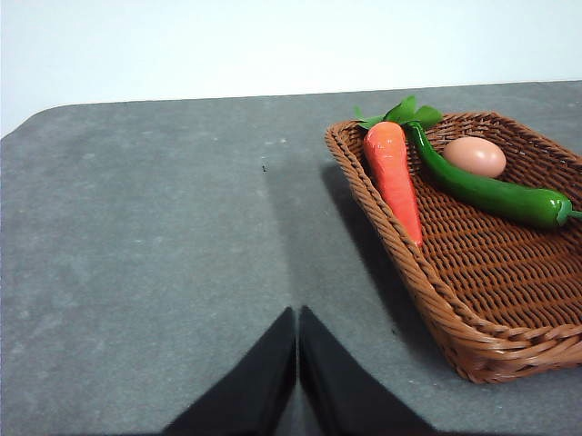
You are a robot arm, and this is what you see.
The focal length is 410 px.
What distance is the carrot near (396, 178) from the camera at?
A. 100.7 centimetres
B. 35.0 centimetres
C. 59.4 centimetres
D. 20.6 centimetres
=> B
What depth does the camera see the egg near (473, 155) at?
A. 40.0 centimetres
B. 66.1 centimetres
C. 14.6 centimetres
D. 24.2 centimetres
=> A
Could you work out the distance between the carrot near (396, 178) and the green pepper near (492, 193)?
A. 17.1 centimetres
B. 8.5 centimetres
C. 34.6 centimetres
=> B
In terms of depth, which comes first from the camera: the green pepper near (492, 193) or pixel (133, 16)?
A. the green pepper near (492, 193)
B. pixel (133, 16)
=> A
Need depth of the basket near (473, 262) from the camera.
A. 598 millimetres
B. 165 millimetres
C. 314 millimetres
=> C
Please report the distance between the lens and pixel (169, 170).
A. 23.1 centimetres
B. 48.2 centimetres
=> B
